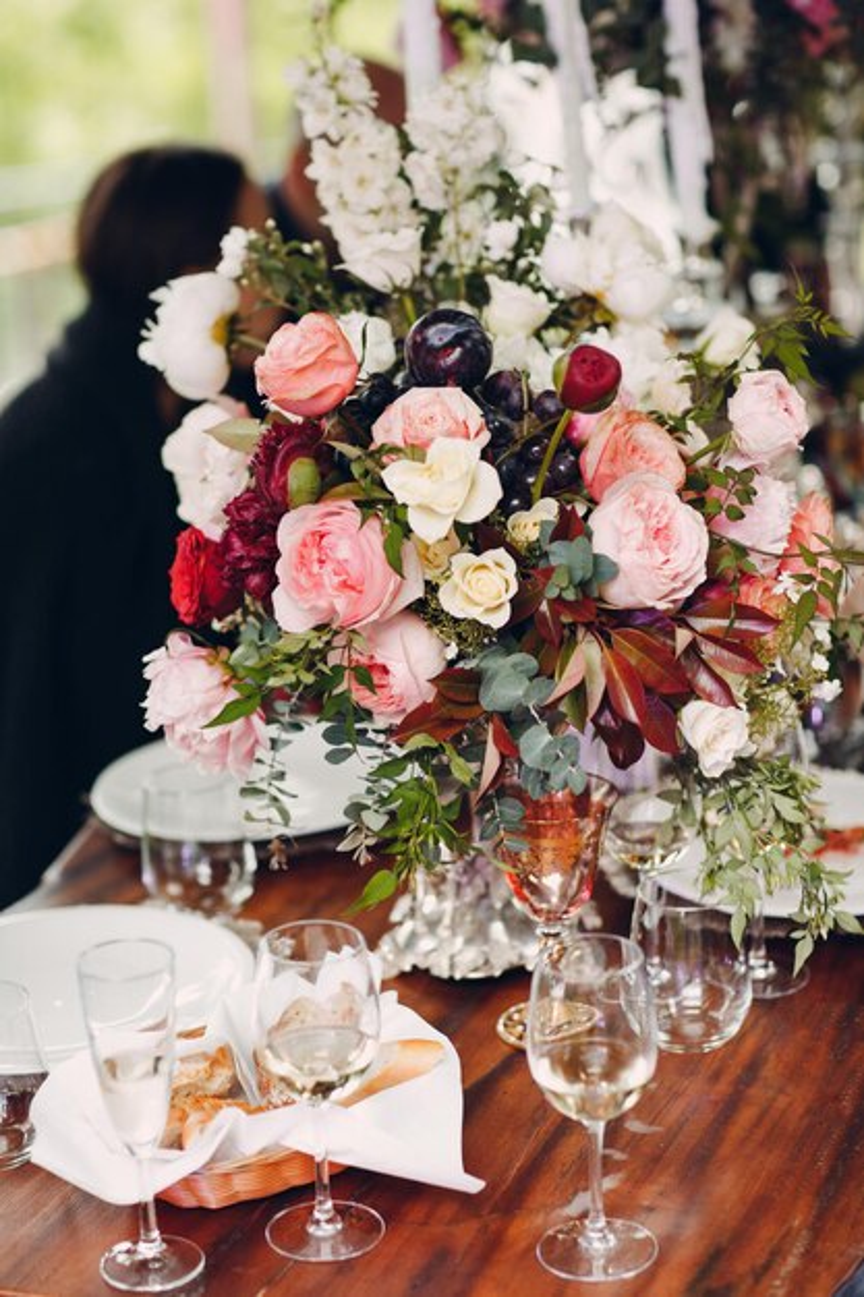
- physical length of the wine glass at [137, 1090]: 0.21 meters.
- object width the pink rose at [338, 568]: 0.09 meters.
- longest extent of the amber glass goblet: 0.19 meters.
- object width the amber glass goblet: 0.07 meters.
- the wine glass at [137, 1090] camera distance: 1.62 meters.
